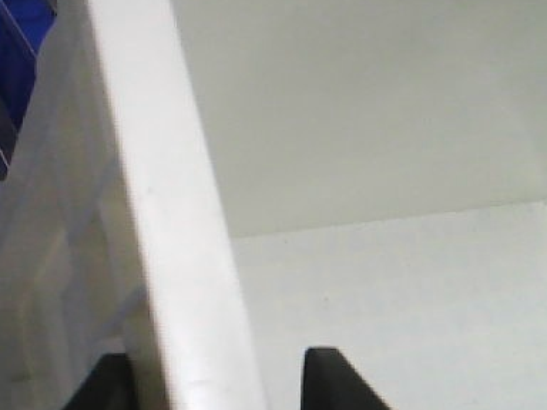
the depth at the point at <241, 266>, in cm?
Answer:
Looks like 36.8 cm.
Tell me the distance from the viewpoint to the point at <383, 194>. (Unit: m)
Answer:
Depth: 0.359 m.
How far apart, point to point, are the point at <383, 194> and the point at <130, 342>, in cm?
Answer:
That's roughly 25.9 cm.
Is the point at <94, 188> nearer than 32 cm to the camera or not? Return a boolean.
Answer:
True
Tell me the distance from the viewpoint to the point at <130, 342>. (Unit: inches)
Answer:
It's about 4.5 in away.
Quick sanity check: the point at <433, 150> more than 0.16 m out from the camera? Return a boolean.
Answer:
True
